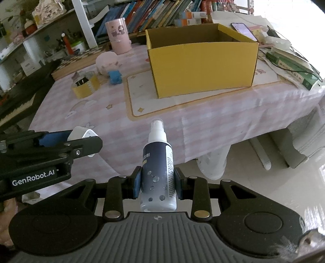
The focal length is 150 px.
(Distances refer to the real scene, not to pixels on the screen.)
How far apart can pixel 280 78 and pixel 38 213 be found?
54.7 cm

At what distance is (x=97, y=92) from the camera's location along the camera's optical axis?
1.309 feet

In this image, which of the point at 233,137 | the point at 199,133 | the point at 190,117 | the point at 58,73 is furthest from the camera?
the point at 58,73

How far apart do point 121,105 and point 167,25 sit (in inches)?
25.80

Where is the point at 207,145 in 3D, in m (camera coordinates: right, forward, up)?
(0.133, 0.381, -0.029)

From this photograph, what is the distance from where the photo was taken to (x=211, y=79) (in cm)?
29.3

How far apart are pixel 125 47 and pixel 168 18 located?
33.9cm

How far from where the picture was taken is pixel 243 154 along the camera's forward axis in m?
0.977

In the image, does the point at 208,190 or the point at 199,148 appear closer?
the point at 208,190

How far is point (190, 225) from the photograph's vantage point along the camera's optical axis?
0.050 m

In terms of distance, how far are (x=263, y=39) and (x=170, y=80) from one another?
1.764ft

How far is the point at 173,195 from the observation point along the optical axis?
112 millimetres

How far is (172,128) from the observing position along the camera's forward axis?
30.4 cm

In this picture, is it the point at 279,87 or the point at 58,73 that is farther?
the point at 58,73

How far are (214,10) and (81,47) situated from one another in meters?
0.796

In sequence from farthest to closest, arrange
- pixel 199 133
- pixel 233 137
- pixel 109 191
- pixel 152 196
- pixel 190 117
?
pixel 233 137 → pixel 199 133 → pixel 190 117 → pixel 152 196 → pixel 109 191

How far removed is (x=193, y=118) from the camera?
297 millimetres

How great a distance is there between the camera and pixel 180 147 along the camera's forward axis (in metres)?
0.360

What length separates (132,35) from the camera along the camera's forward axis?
646mm

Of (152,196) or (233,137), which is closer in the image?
(152,196)

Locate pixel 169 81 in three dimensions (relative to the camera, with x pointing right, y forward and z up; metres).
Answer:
(0.026, 0.294, 0.108)

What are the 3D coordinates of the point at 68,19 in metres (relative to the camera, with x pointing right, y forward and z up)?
(-0.571, 0.641, 0.748)

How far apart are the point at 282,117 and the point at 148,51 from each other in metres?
0.447
